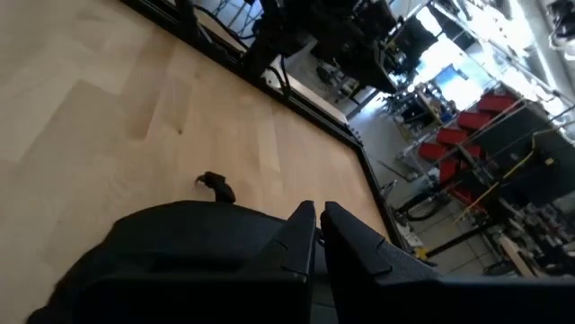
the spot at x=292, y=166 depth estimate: 53.7 centimetres
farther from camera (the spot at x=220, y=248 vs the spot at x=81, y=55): The spot at x=81, y=55
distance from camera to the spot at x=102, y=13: 42.4 centimetres
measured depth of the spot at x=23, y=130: 25.7 centimetres
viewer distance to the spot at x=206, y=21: 65.1 centimetres
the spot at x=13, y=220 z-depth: 21.5 centimetres
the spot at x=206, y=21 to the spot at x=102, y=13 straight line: 26.3 centimetres
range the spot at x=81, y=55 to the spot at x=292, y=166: 34.7 centimetres
